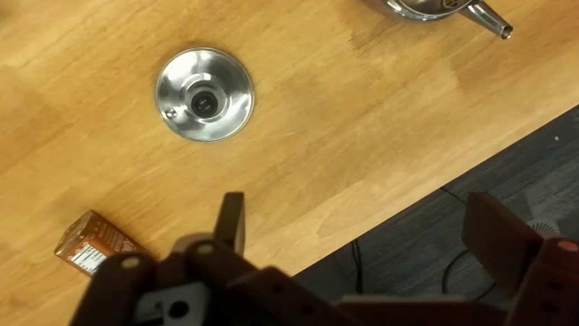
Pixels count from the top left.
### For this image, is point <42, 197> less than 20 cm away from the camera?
No

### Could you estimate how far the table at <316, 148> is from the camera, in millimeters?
Roughly 457 mm

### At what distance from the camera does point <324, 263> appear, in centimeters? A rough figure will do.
Roughly 132 cm

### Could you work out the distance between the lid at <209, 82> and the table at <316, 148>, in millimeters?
Roughly 139 mm

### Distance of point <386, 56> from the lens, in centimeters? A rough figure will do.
Roughly 43 cm

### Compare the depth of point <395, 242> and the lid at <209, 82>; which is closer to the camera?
The lid at <209, 82>

